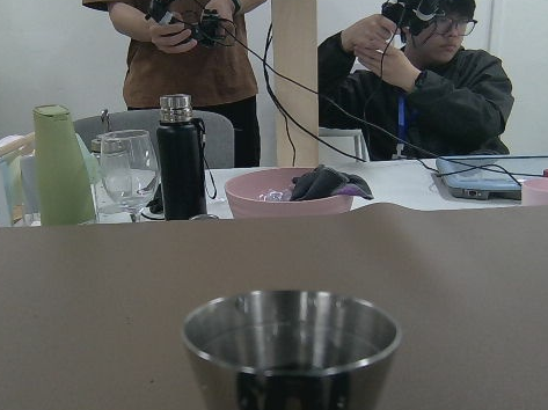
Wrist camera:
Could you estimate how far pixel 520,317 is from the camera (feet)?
1.3
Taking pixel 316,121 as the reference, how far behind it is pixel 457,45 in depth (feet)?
0.9
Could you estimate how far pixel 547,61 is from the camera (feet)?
8.3
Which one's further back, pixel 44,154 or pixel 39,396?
pixel 44,154
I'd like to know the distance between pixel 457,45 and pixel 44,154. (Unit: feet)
3.9
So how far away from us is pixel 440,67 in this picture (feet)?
5.0
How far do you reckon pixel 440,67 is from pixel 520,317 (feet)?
4.1
